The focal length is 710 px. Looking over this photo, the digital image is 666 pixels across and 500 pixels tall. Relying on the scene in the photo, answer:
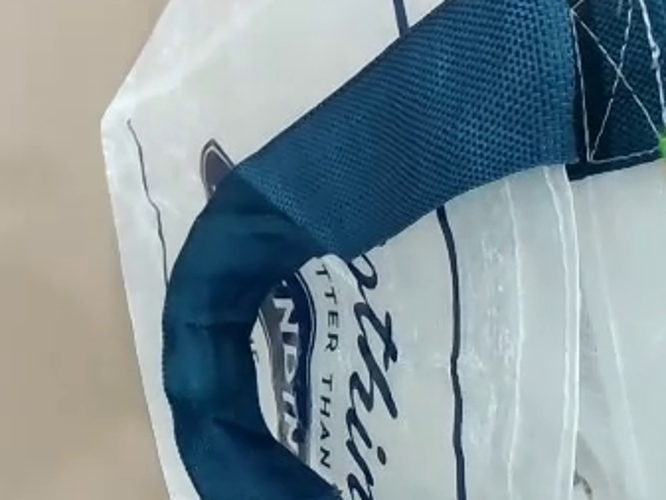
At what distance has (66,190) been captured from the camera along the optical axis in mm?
354

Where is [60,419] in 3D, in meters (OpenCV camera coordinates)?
(-0.146, 0.086, 0.352)

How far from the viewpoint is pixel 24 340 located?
1.138 feet

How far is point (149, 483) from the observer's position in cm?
36.5

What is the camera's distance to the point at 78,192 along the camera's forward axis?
356mm

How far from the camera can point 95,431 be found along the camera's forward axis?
1.171 feet

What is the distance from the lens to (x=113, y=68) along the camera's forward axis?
1.186 feet

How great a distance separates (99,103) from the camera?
0.36 meters

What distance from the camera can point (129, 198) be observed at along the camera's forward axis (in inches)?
12.70

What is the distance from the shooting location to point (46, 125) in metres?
0.35
